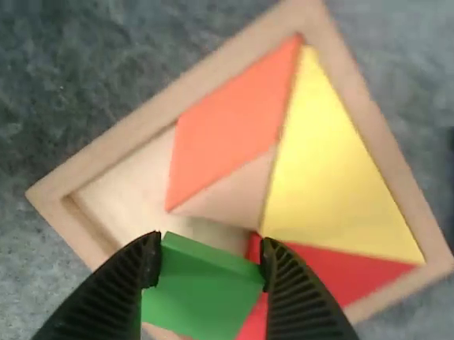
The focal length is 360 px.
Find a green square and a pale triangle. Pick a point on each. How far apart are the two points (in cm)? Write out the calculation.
Green square: pixel (204, 296), depth ≈ 12.4 cm
Pale triangle: pixel (234, 200), depth ≈ 13.4 cm
Gap in the image plane ≈ 3.4 cm
Depth gap = 13.4 - 12.4 = 1.0 cm
Distance = √(gap in the image plane² + depth gap²) = √(3.4² + 1.0²) = 3.5 cm
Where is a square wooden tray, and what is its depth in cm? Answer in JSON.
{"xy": [103, 197], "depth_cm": 13.9}
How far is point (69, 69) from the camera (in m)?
0.13
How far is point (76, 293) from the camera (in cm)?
9.2
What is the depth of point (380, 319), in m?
0.16
